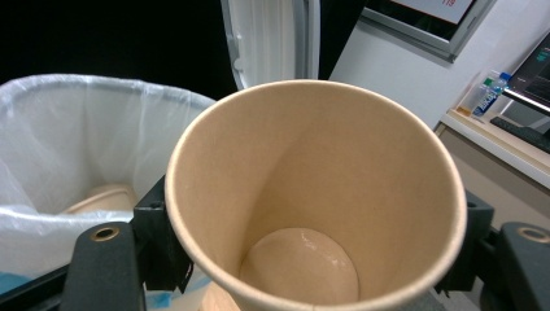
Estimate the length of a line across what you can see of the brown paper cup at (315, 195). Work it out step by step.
Real size ≈ 7.0 cm
Edges: (166, 195), (463, 195)
Size in pixels = 463 − 166 = 297 px
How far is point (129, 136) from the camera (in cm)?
31.6
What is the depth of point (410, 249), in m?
0.08
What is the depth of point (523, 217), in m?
1.11
